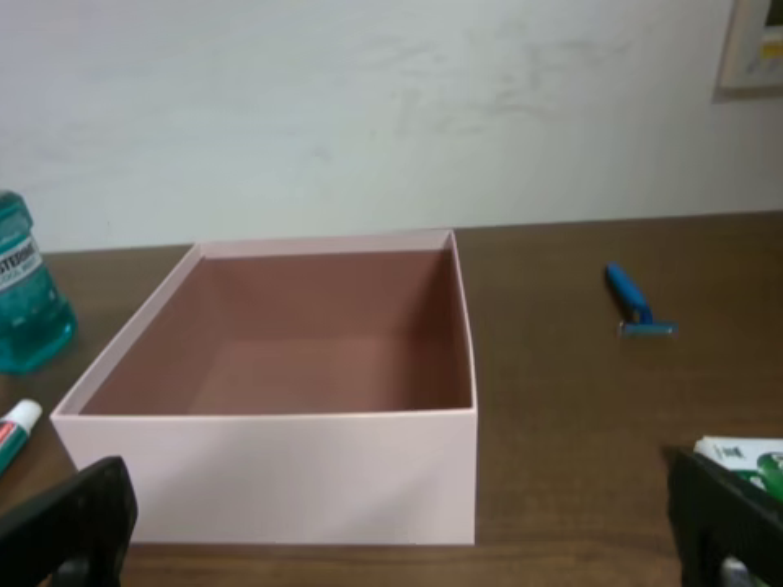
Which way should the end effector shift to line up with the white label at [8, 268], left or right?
Left

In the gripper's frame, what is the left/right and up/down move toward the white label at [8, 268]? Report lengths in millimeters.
Left by 291 mm and down by 79 mm

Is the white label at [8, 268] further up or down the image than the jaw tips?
Up

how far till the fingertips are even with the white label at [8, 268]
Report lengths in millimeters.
299 mm

